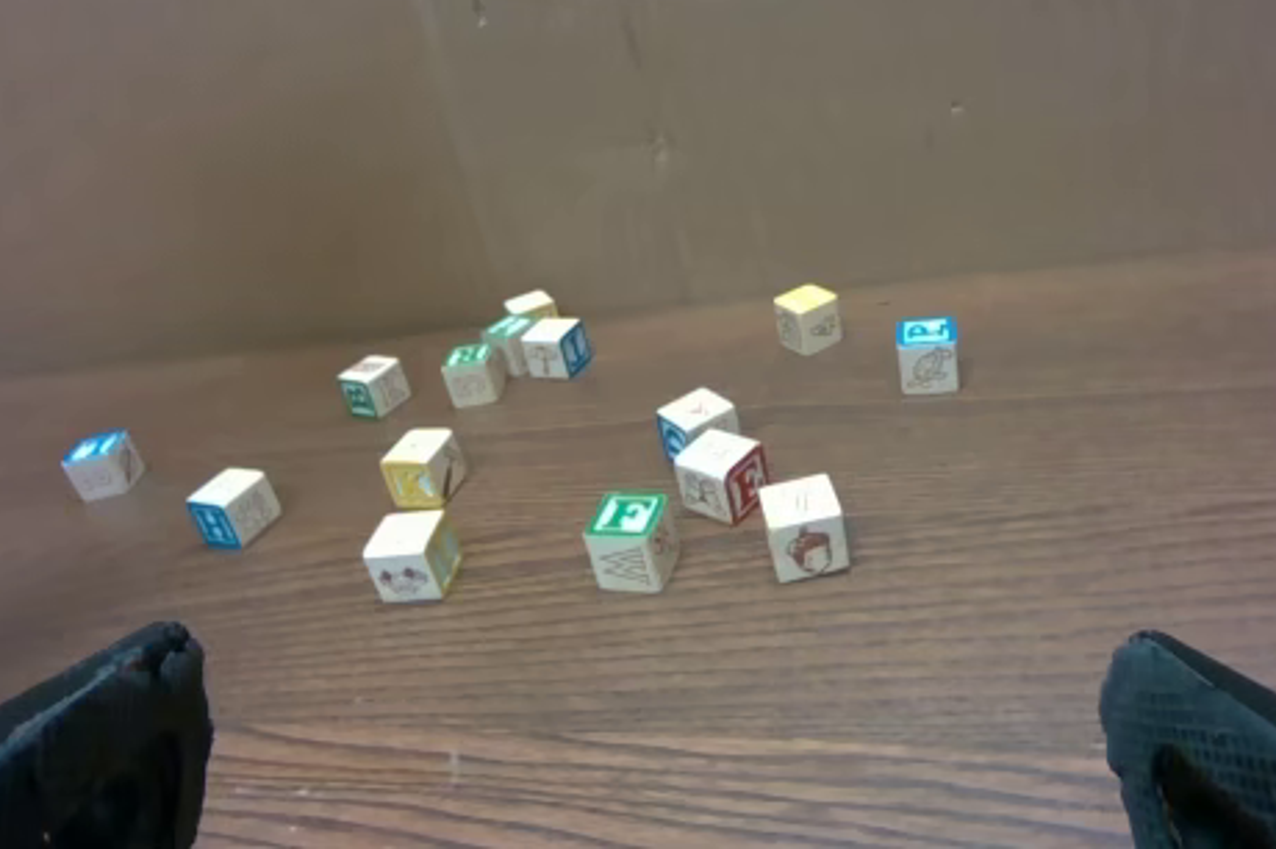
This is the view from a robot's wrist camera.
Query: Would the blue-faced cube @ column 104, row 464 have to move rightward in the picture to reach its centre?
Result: Yes
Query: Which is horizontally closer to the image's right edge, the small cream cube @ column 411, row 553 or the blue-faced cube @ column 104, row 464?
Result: The small cream cube
